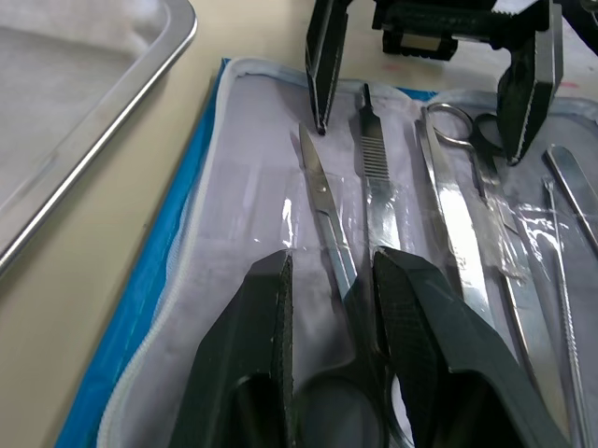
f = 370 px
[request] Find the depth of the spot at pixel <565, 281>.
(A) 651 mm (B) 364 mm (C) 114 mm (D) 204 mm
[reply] C
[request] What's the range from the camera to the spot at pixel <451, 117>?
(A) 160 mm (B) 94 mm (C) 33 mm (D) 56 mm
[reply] A
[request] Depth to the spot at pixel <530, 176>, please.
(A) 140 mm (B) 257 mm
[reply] A
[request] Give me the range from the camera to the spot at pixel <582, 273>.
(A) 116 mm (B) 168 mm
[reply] A
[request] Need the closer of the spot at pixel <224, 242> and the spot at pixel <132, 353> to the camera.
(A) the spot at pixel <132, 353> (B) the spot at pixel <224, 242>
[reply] A
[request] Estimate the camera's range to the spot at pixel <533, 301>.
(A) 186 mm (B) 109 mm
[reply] B
